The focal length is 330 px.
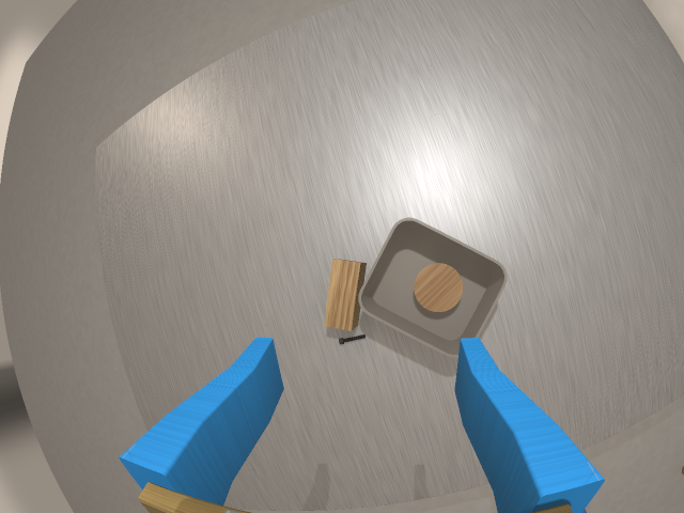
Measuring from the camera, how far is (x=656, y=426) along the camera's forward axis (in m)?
0.874

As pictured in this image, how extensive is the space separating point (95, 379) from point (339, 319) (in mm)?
2353

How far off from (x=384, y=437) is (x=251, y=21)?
1.998 m

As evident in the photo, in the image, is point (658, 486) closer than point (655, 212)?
No

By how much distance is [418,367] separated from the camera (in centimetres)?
36.9

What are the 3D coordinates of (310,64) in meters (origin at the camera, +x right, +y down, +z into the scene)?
(-0.054, -0.279, 0.419)

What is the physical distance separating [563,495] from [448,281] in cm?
31.1

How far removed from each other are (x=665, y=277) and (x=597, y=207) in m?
0.151

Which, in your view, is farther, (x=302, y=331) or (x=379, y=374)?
(x=302, y=331)

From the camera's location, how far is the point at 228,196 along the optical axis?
0.442 m

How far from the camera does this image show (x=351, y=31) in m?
0.406

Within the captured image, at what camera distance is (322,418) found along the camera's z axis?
0.398 m

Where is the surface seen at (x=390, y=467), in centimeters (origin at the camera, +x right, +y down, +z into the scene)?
(5.7, 28.6, 37.3)

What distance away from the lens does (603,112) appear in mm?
311

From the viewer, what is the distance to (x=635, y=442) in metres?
0.905

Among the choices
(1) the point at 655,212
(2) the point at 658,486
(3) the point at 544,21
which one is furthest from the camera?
(2) the point at 658,486

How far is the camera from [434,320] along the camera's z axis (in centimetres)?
36.3
